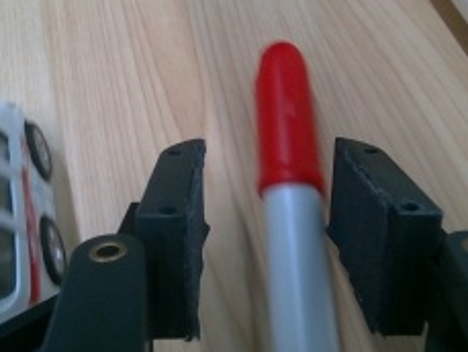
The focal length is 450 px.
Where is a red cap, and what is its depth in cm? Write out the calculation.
Position in the image: (285, 113)
Endpoints: (258, 119), (314, 118)
Size in the image = √((314 - 258)² + (119 - 118)²) = 56 px
Real size ≈ 1.6 cm
Distance = focal length · real size / size in the image = 450 · 1.6 / 56 = 12.9 cm
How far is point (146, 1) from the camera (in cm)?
15.5
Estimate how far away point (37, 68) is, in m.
0.140
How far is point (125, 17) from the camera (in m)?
0.151
